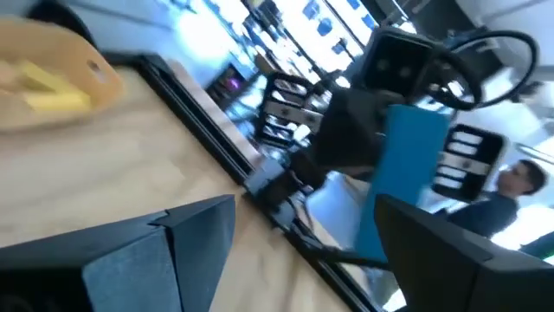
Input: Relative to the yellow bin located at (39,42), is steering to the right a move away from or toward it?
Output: Away from
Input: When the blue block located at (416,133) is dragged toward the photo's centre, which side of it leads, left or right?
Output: Left
